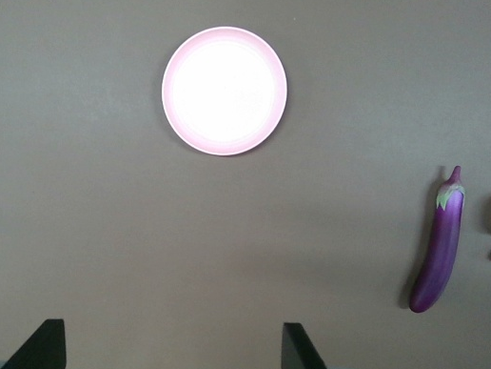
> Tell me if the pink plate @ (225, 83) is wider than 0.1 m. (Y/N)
Y
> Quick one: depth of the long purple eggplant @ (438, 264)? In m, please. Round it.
0.60
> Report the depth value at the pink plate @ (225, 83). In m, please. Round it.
0.60
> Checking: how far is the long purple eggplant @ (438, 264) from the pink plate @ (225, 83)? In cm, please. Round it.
46
